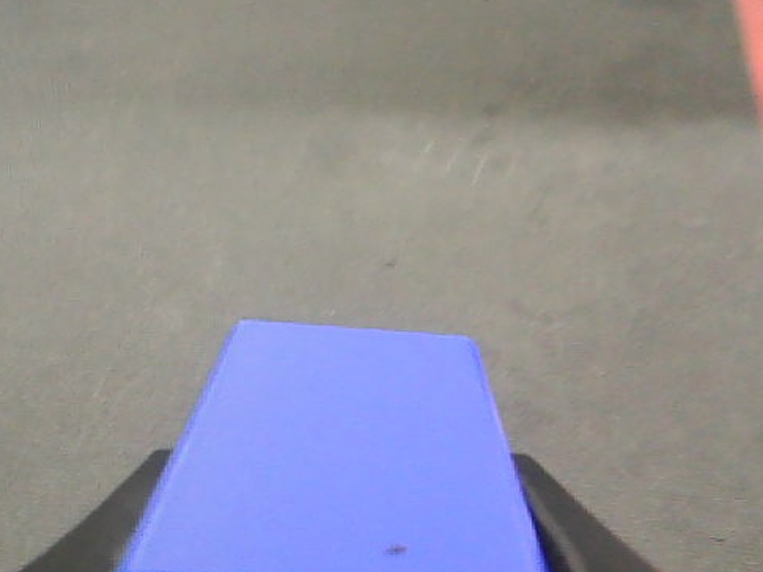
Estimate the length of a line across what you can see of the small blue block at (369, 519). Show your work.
Actual size ≈ 4.6 cm
Endpoints: (142, 519), (532, 519)
Size in the image = 532 − 142 = 390 px
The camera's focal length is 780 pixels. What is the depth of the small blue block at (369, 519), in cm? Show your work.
Depth = focal length × actual size ÷ size in the image = 780 × 4.6 ÷ 390 = 9.2 cm
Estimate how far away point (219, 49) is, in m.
0.604
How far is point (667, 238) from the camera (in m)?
0.472
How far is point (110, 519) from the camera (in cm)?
9.8
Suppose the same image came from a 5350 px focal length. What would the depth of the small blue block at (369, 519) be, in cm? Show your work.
Depth = focal length × actual size ÷ size in the image = 5350 × 4.6 ÷ 390 = 63.1 cm
